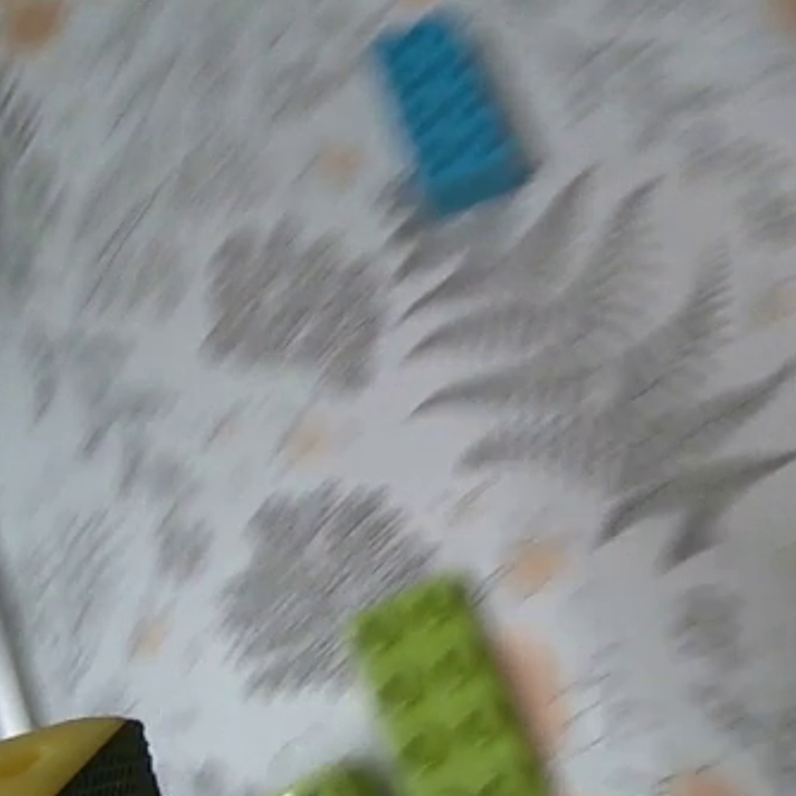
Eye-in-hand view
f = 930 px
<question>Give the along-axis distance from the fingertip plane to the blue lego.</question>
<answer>22 cm</answer>
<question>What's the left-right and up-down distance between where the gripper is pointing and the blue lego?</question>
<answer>left by 1 cm and up by 2 cm</answer>
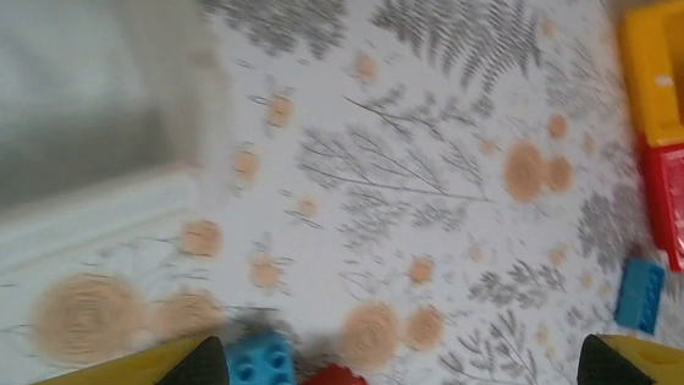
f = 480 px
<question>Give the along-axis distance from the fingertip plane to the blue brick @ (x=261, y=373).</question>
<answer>10 cm</answer>
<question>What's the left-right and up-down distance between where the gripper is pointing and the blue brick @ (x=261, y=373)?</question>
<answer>left by 7 cm and down by 11 cm</answer>
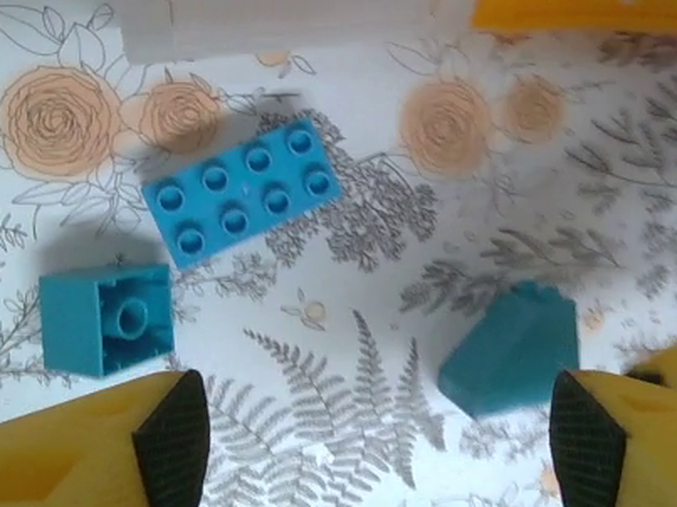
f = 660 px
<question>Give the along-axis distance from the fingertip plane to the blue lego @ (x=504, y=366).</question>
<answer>12 cm</answer>
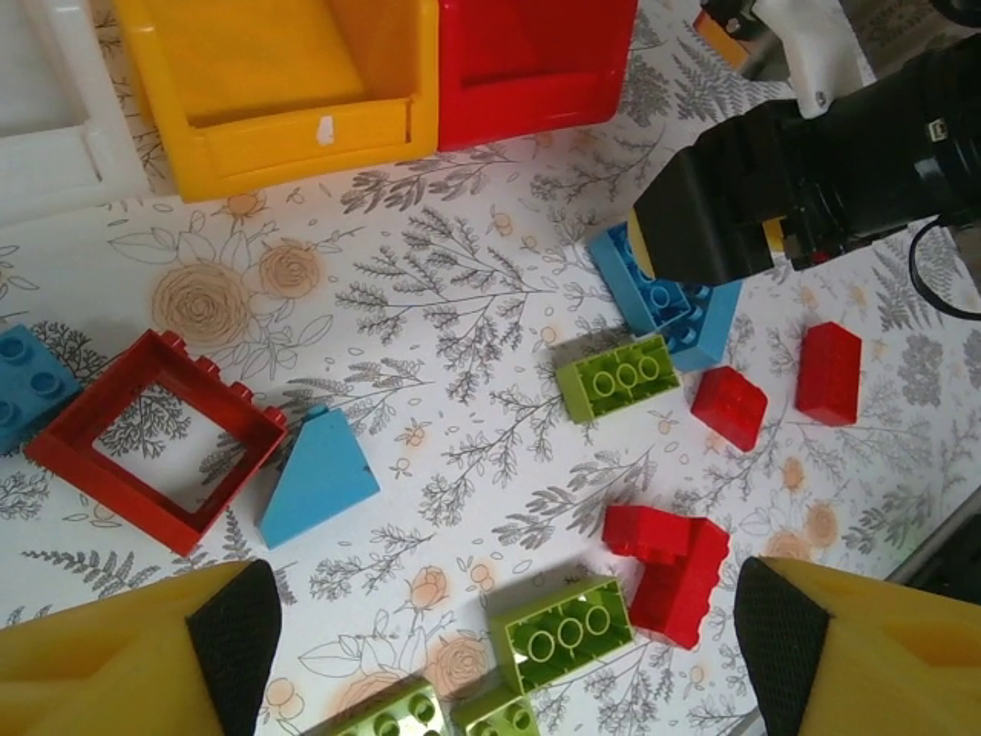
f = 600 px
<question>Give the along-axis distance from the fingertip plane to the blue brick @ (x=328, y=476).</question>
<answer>12 cm</answer>
